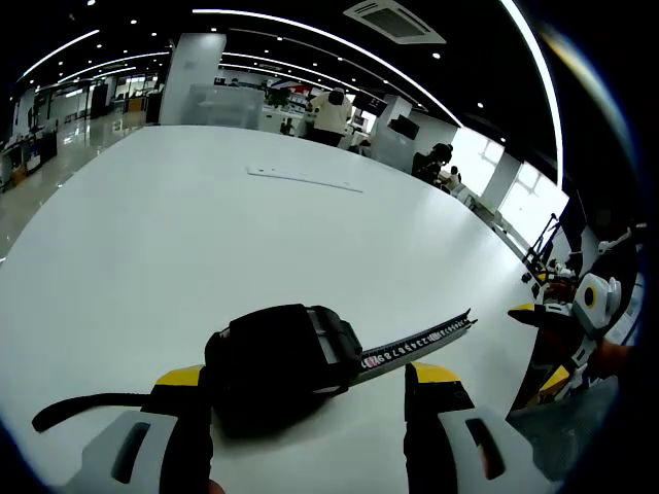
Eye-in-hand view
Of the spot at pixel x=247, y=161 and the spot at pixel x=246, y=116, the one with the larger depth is the spot at pixel x=246, y=116.
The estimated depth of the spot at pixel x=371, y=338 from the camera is 7.8 inches.
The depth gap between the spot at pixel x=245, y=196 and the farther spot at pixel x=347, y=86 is 180.3 inches.
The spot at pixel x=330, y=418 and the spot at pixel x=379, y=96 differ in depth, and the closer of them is the spot at pixel x=330, y=418.
